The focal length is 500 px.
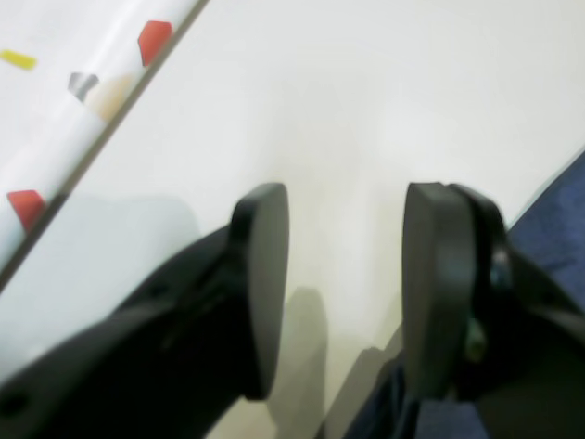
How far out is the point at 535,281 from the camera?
3.27 inches

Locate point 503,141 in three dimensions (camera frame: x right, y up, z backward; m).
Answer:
(0.098, 0.036, -0.224)

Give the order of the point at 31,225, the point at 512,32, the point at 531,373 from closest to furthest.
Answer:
the point at 531,373, the point at 31,225, the point at 512,32

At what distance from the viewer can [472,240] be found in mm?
85

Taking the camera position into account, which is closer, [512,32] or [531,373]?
[531,373]

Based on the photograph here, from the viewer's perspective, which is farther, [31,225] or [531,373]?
[31,225]

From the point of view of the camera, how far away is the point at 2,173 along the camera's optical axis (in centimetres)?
14.9

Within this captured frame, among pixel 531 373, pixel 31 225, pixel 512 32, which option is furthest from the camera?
pixel 512 32

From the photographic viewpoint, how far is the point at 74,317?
6.65 inches

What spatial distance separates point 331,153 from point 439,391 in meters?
0.120

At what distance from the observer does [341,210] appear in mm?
199

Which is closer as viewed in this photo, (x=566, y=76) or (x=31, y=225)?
(x=31, y=225)

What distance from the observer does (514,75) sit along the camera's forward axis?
0.227 meters

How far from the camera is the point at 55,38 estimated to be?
15.6cm

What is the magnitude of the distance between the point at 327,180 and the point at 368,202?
20mm

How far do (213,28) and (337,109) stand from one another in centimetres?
5.2

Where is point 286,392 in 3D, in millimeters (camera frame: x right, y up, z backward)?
(-2, -65, -190)

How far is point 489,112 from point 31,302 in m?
0.193

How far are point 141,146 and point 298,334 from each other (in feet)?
0.284

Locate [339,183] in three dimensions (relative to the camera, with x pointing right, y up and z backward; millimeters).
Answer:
(19, 14, -198)

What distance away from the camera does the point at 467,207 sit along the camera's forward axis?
9.0cm

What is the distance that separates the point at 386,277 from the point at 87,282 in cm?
10.9

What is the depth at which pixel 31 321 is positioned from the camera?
0.544 ft
